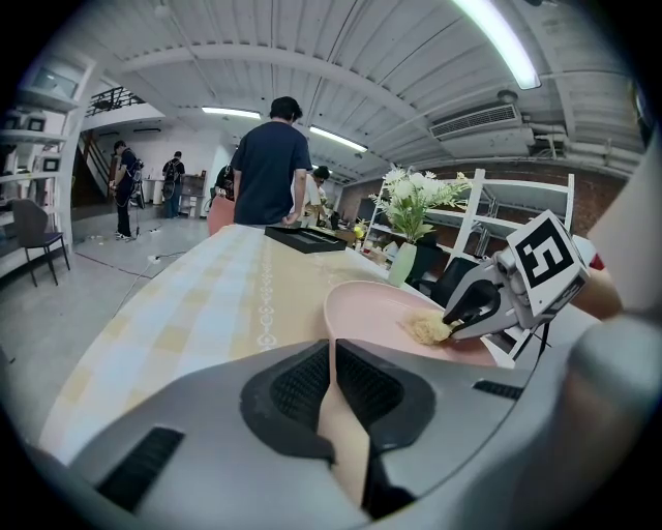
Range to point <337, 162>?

About 449cm

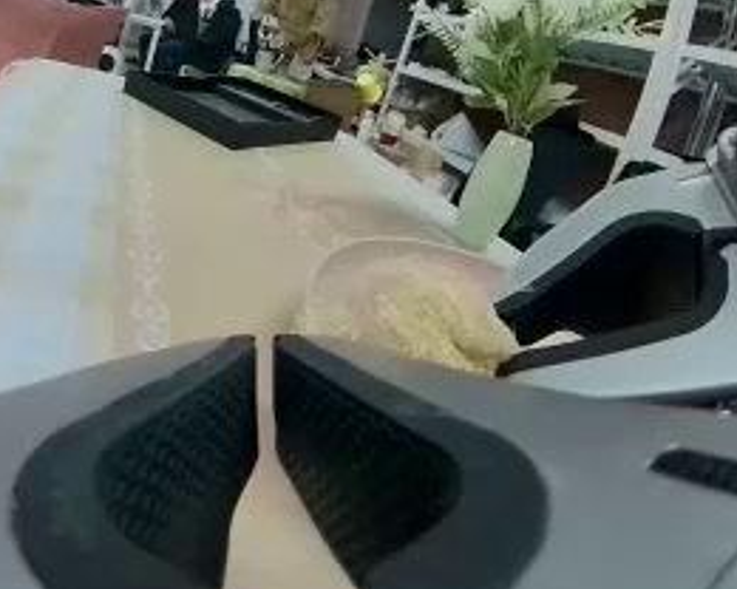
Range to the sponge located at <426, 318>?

About 15cm

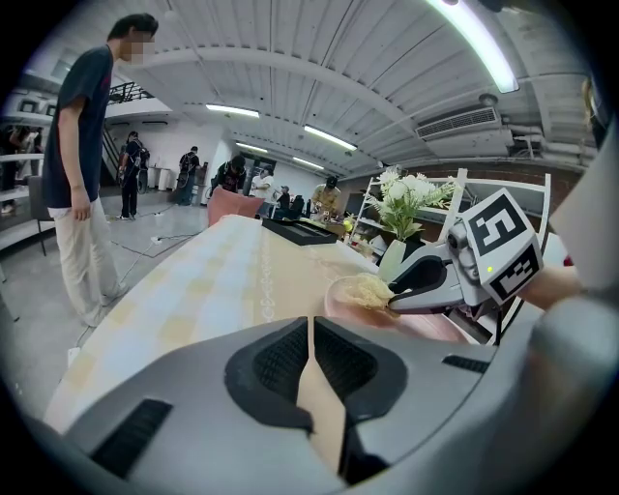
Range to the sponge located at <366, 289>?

About 19cm

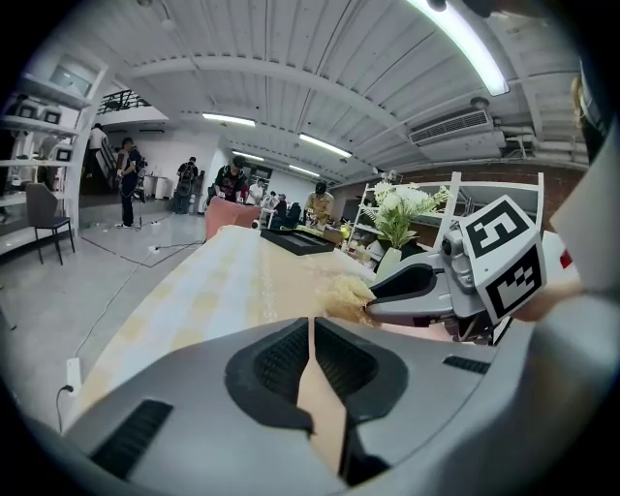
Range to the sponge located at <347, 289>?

About 17cm

